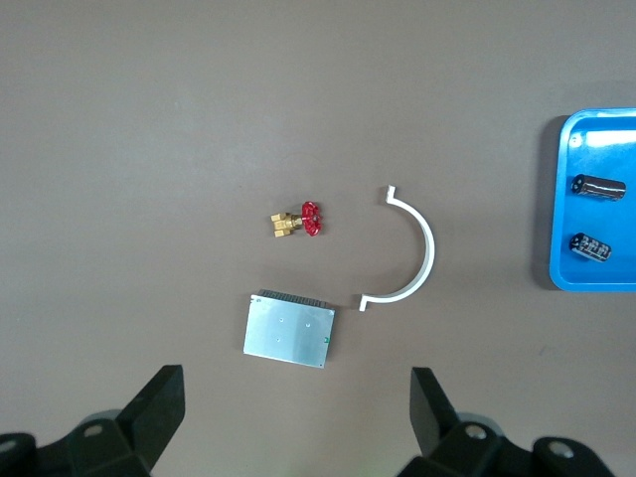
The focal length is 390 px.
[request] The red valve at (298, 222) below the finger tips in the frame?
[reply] Nope
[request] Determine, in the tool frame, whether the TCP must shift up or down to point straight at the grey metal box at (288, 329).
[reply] Down
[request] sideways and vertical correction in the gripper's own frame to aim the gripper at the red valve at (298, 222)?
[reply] Left by 1.0 inches, then up by 2.2 inches
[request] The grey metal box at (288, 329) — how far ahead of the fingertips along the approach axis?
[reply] 16.8 inches
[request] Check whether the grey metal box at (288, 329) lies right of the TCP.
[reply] Nope
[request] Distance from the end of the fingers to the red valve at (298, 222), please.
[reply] 17.0 inches
